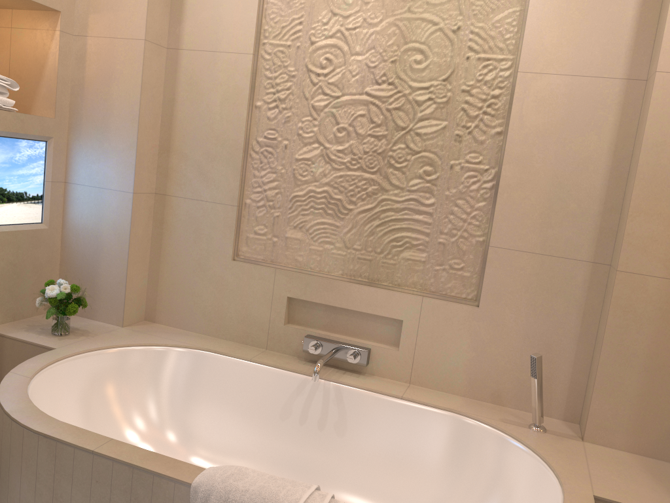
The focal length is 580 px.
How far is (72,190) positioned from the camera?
261 cm

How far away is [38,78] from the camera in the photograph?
2515 mm

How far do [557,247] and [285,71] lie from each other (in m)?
1.29

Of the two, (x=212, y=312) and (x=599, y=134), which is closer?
(x=599, y=134)

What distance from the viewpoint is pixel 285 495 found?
1.37 m

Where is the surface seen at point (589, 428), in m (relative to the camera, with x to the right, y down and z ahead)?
(0.87, 0.60, 1.99)

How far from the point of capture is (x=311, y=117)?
7.86ft

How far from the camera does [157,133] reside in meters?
2.59

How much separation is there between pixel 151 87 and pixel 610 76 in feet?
5.95

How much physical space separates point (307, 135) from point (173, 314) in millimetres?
1027

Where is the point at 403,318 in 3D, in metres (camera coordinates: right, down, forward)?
(0.27, 0.27, 2.32)

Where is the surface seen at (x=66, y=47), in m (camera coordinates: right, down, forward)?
(-1.16, -0.88, 2.50)

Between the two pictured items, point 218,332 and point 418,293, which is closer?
point 418,293

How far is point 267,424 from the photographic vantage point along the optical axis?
90.2 inches

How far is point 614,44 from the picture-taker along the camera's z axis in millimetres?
1987

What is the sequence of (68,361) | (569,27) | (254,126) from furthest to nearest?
(254,126) → (68,361) → (569,27)

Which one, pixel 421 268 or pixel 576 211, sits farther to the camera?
pixel 421 268

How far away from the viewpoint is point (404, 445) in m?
2.14

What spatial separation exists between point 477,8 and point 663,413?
155 centimetres

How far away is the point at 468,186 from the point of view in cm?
221

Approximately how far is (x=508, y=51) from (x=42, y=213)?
80.6 inches

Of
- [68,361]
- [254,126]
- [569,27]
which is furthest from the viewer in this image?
[254,126]

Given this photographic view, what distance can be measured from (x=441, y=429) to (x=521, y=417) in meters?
0.30
